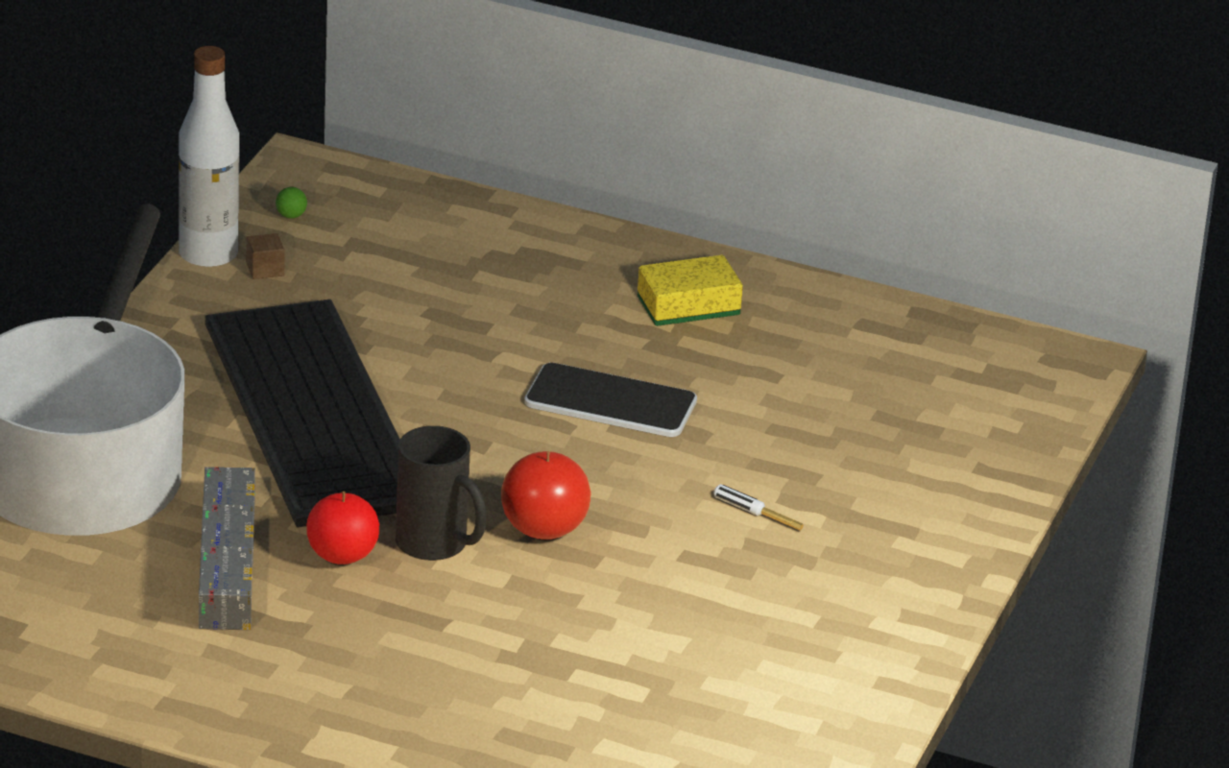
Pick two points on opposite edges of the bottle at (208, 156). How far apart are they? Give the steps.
True size ≈ 5.9 cm
Opposite edges: (179, 156), (238, 156)
Size in pixels = 238 − 179 = 59 px
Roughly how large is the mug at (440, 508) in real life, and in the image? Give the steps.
True size ≈ 12.4 cm
Opposite edges: (439, 559), (444, 426)
Size in pixels = √((444 − 439)² + (559 − 426)²) = 133 px
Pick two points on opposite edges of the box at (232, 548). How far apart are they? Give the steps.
True size ≈ 4.7 cm
Opposite edges: (201, 547), (253, 549)
Size in pixels = √((253 − 201)² + (549 − 547)²) = 52 px
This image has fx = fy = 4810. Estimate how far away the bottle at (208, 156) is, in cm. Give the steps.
Distance from the camera = focal length × true size ÷ size in pixels = 4810 × 5.9 ÷ 59 = 481.0 cm
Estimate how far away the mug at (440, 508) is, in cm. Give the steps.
Distance from the camera = focal length × true size ÷ size in pixels = 4810 × 12.4 ÷ 133 = 448.5 cm
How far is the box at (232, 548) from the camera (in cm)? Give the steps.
Distance from the camera = focal length × true size ÷ size in pixels = 4810 × 4.7 ÷ 52 = 434.8 cm
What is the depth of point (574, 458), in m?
4.622
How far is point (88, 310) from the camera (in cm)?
605.5
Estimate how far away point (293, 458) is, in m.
4.567
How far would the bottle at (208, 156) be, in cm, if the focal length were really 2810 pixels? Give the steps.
Distance from the camera = focal length × true size ÷ size in pixels = 2810 × 5.9 ÷ 59 = 281.0 cm
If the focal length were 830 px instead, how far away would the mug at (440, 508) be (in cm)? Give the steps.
Distance from the camera = focal length × true size ÷ size in pixels = 830 × 12.4 ÷ 133 = 77.4 cm
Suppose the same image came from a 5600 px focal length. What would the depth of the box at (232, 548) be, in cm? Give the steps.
Distance from the camera = focal length × true size ÷ size in pixels = 5600 × 4.7 ÷ 52 = 506.2 cm
